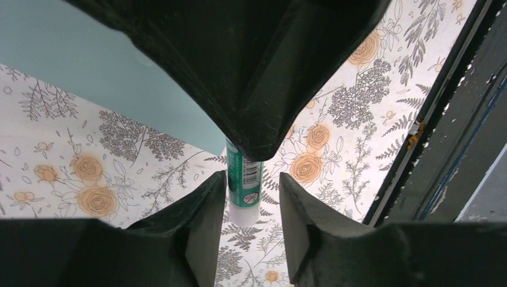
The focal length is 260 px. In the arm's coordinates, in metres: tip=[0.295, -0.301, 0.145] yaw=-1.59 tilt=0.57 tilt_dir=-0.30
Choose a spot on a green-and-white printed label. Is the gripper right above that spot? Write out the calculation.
Green-and-white printed label: pixel (243, 170)
Spot straight below the gripper: (250, 178)
Gap right in the image ≈ -0.007 m
Gap up in the image ≈ 0.014 m
Image right, in the arm's axes = (cos(yaw), sin(yaw)) = (cos(-1.59), sin(-1.59)) = (-0.019, -1.000)
Image up, in the arm's axes = (-sin(yaw), cos(yaw)) = (1.000, -0.019)
Move = gap right · image right + gap up · image up = -0.007 · (-0.019, -1.000) + 0.014 · (1.000, -0.019) = (0.014, 0.007) m
Target = tip + move = (0.295, -0.301) + (0.014, 0.007) = (0.309, -0.294) m
Distance to move = √(0.014² + 0.007²) = 0.016 m
Lined up (within 0.02 m)? 0.016 < 0.02, so yes
